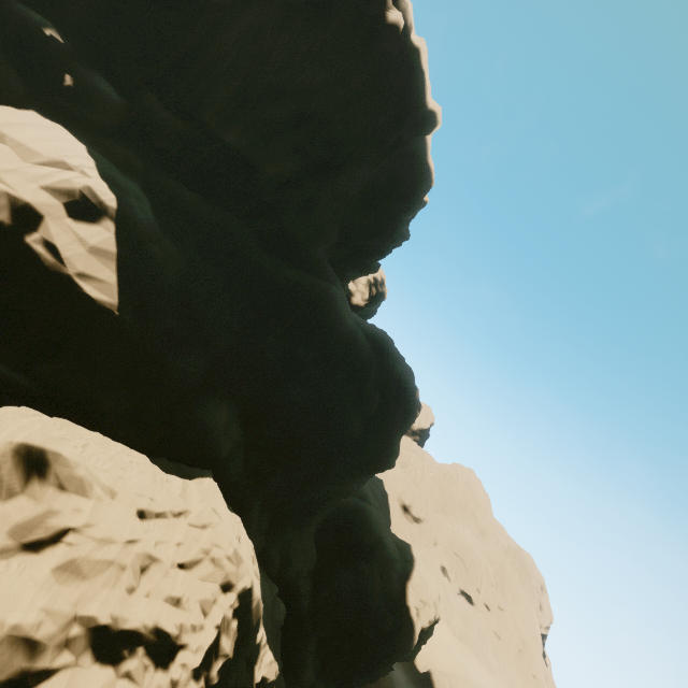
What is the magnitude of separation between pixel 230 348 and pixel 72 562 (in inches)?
642

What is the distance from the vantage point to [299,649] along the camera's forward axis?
26.9 meters

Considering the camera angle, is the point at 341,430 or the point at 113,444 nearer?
the point at 113,444

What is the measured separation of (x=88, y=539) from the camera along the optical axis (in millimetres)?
10211

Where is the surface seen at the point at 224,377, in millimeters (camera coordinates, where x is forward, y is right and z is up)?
(24297, -8466, -2392)

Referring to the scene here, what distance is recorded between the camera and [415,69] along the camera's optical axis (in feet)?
92.9

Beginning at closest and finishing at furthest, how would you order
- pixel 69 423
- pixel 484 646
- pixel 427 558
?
pixel 69 423 → pixel 484 646 → pixel 427 558

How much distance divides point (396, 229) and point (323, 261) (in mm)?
11952

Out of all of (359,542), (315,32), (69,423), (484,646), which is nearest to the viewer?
(69,423)

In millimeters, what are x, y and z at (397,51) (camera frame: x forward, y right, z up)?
(24875, 3848, 21183)

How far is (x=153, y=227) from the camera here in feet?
64.2

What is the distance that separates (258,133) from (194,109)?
482cm

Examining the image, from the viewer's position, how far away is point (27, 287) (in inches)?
569

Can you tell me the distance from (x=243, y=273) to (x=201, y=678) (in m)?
22.0

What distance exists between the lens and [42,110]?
55.9 feet

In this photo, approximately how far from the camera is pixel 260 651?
17.4 meters

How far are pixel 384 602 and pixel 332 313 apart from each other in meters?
26.3

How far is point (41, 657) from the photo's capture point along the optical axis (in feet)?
28.6

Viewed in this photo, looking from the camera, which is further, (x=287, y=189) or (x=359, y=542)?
(x=359, y=542)

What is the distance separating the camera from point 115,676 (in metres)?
9.95

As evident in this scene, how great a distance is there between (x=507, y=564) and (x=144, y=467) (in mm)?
77351

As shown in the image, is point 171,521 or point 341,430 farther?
point 341,430

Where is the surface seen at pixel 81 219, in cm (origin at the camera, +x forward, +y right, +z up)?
(1571, -1200, 567)
